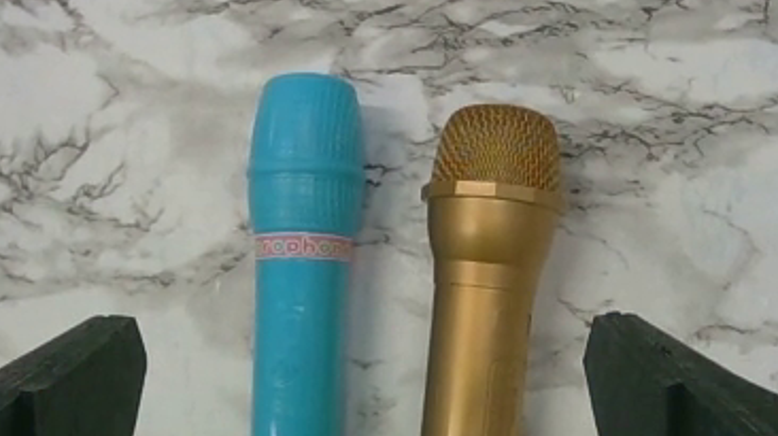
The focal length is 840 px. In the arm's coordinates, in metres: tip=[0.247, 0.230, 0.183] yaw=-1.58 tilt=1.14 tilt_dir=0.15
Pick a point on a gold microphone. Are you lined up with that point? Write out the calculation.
Gold microphone: at (492, 196)
Spot straight below the gripper: (522, 382)
Gap right in the picture: about -0.003 m
Gap up in the picture: about 0.059 m
Picture right, in the arm's axes = (cos(yaw), sin(yaw)) = (cos(-1.58), sin(-1.58)) = (-0.009, -1.000)
Picture up, in the arm's axes = (-sin(yaw), cos(yaw)) = (1.000, -0.009)
Move = gap right * picture right + gap up * picture up = -0.003 * (-0.009, -1.000) + 0.059 * (1.000, -0.009) = (0.059, 0.002) m
Goal = tip + move = (0.247, 0.230) + (0.059, 0.002) = (0.306, 0.232) m
Length of the move = sqrt(0.059^2 + 0.002^2) = 0.059 m
Lined up (within 0.02 m)? 0.059 >= 0.02, so no
